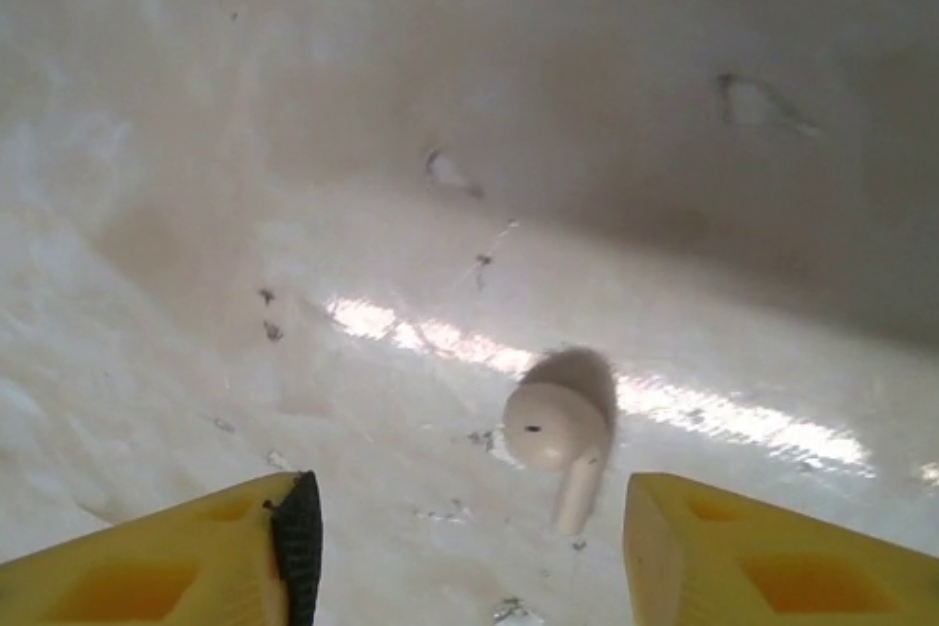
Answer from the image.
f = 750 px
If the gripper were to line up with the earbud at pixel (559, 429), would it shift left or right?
Right.
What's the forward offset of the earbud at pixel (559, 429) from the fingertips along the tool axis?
Approx. 0.032 meters.
